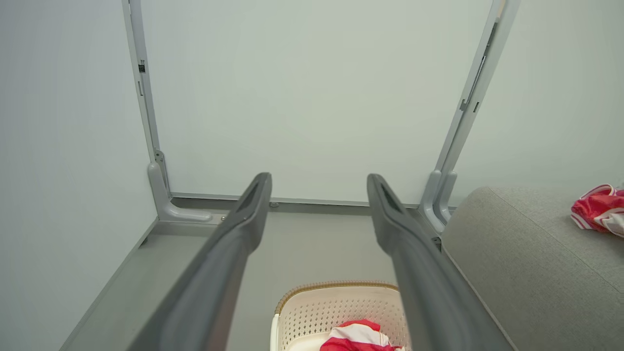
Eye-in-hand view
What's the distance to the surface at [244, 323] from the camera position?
About 55.5 cm.
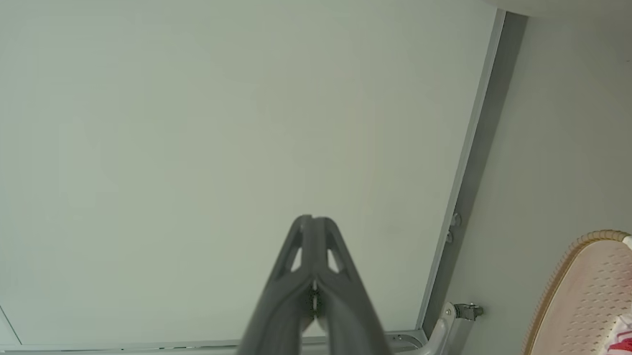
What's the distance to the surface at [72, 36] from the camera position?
About 63.4 cm.
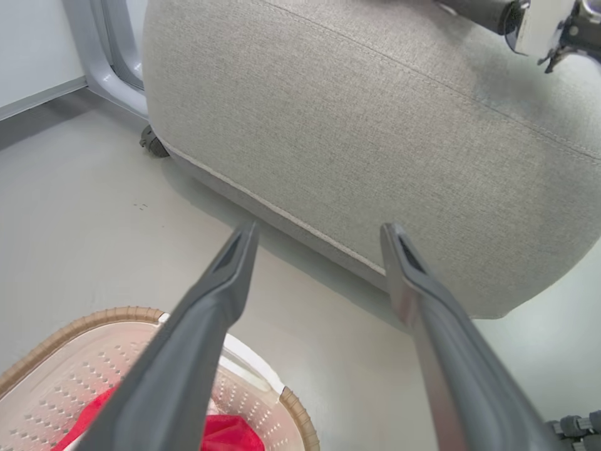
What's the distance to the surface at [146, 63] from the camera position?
About 37.1 cm.
